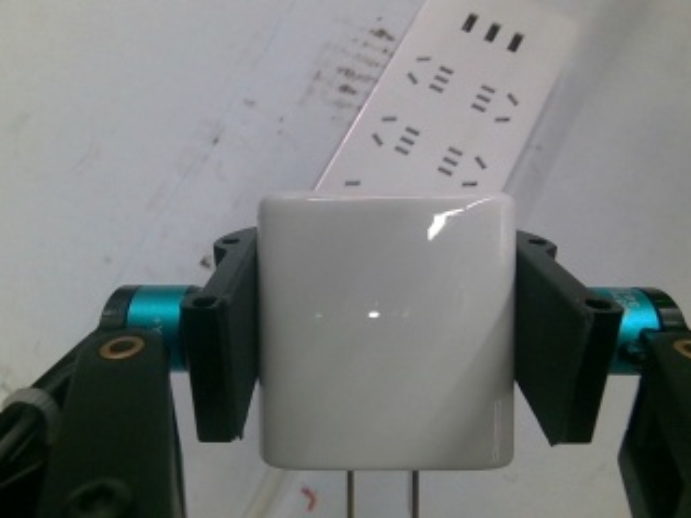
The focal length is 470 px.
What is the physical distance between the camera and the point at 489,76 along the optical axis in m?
0.259

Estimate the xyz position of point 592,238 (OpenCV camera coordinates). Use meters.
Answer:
(0.140, -0.012, 0.266)

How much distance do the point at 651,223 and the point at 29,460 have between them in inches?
11.92

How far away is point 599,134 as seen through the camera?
0.281m

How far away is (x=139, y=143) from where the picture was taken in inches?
11.19

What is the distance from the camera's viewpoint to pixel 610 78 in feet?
0.947

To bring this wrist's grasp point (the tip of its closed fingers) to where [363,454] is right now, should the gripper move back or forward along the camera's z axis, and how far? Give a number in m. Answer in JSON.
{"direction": "back", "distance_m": 0.028}

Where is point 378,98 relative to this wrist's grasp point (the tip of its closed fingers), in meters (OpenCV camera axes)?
(0.011, -0.096, 0.143)

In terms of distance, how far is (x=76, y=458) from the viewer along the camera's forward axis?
0.166 ft

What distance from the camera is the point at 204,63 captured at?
0.296 m

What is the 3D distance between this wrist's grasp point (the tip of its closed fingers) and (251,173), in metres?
0.186

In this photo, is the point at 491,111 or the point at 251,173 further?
the point at 251,173

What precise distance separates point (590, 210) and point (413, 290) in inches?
9.36

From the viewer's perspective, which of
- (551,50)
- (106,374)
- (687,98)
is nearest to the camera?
(106,374)

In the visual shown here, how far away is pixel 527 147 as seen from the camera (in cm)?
28.0

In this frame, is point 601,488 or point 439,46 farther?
point 439,46

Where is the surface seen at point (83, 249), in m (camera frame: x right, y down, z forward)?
(-0.153, -0.006, 0.270)

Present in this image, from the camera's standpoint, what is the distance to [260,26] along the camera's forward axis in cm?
30.2

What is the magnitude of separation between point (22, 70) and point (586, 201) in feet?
1.182

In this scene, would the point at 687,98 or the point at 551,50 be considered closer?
the point at 551,50

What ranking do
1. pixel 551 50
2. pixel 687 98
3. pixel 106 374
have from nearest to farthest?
1. pixel 106 374
2. pixel 551 50
3. pixel 687 98

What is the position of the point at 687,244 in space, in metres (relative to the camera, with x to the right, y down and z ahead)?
(0.192, -0.008, 0.265)

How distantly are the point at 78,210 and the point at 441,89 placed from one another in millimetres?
222

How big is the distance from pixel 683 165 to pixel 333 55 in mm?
219

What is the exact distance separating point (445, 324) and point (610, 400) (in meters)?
0.220

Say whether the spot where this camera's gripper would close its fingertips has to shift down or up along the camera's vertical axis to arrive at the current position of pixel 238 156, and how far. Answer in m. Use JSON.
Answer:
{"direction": "up", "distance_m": 0.069}

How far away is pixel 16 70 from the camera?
0.977 feet
